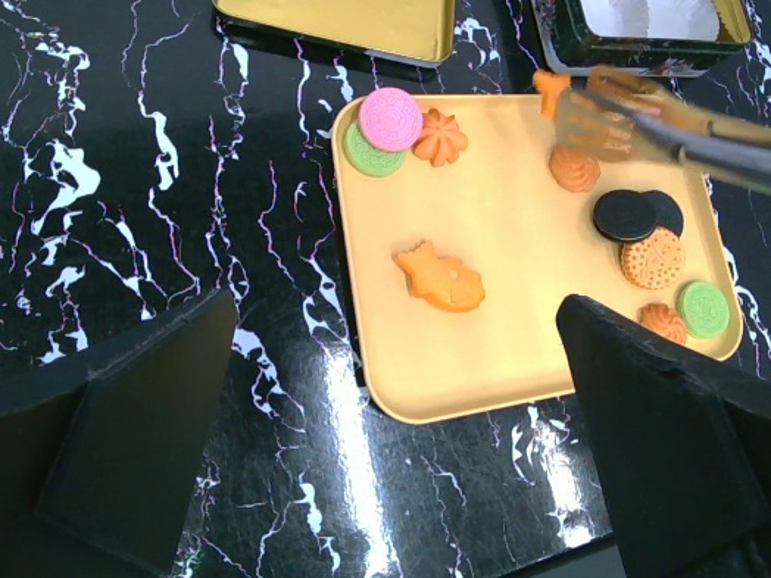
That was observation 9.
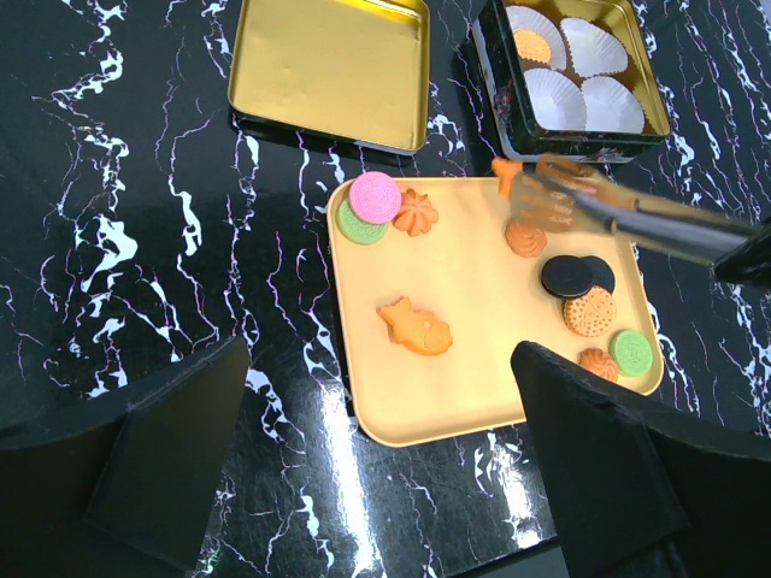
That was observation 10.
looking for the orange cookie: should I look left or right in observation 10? Right
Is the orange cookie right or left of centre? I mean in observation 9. Right
